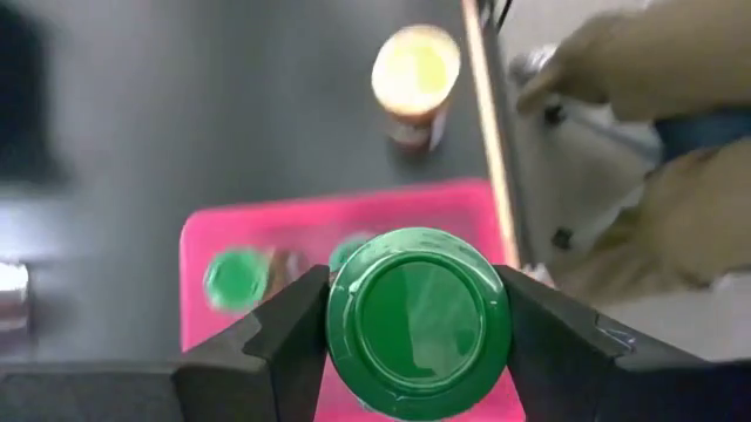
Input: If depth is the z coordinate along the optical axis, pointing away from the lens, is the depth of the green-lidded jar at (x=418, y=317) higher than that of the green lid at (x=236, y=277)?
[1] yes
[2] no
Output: [2]
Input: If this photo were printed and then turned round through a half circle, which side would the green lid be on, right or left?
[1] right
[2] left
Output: [1]
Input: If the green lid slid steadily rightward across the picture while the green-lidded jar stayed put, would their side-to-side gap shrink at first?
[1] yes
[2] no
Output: [1]
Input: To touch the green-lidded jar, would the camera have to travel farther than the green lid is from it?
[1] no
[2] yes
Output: [1]
